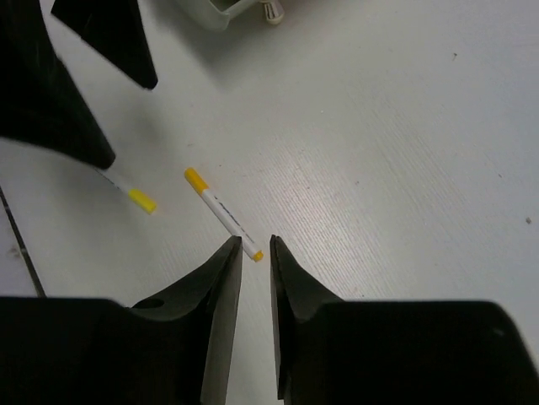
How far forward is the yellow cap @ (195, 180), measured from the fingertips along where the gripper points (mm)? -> 161 mm
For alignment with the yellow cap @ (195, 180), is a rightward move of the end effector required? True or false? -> False
